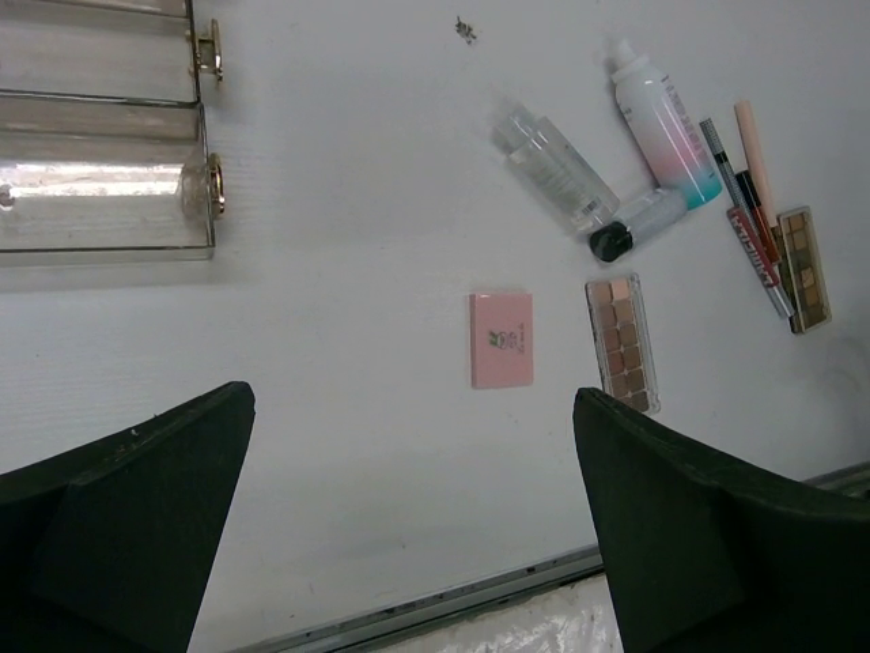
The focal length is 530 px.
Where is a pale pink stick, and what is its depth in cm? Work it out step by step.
Location: (744, 109)
Edge pixels: (741, 101), (771, 225)
Span in the image = √((771 - 741)² + (225 - 101)²) = 128 px
Physical span ≈ 12.8 cm
Distance = focal length × physical span / span in the image = 530 × 12.8 / 128 = 53.0 cm
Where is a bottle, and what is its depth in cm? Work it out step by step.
Location: (650, 105)
Edge pixels: (619, 43), (702, 202)
Span in the image = √((702 - 619)² + (202 - 43)²) = 179 px
Physical span ≈ 15.3 cm
Distance = focal length × physical span / span in the image = 530 × 15.3 / 179 = 45.3 cm
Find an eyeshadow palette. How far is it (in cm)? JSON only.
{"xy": [615, 299], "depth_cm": 46.7}
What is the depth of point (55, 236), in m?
0.32
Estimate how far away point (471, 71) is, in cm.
41.8
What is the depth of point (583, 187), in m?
0.41
